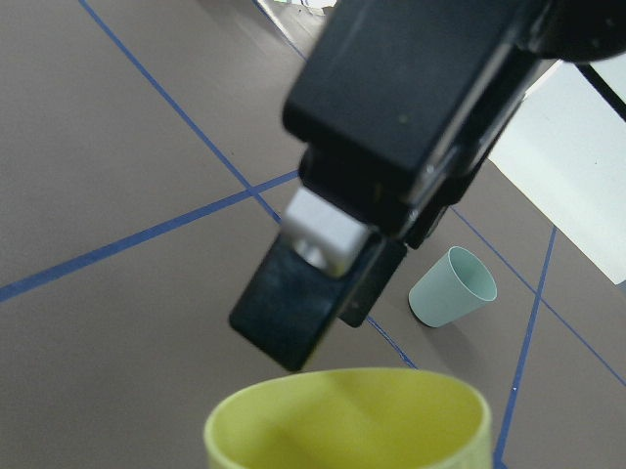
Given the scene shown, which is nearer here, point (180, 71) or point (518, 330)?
point (180, 71)

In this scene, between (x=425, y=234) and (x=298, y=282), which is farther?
(x=425, y=234)

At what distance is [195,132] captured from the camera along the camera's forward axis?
54.0cm

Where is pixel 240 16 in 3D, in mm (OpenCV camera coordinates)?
(-132, -399, 821)

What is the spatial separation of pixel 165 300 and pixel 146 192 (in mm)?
120

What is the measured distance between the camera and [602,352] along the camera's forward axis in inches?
31.80

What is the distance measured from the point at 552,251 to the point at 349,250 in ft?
3.394

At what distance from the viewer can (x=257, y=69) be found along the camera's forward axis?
2.400ft

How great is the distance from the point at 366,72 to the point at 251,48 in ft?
2.504

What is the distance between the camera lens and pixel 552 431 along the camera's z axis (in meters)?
0.574

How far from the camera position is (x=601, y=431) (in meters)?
0.642

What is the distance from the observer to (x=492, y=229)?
87.6 cm

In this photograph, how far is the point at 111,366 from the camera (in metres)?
0.320

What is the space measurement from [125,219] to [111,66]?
0.228 meters

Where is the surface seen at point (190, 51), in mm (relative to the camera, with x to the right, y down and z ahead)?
(-176, -265, 649)

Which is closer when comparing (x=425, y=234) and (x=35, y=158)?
(x=425, y=234)

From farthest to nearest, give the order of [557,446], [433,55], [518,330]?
[518,330]
[557,446]
[433,55]

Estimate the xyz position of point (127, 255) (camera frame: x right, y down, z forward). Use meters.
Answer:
(-0.157, 0.016, 0.384)

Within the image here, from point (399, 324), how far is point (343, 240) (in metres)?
0.466

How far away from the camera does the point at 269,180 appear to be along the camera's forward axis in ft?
1.862

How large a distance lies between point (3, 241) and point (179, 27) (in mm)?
464

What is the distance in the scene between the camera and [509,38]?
0.242 ft

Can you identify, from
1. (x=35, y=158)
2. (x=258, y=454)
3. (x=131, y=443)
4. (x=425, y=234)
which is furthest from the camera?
(x=35, y=158)
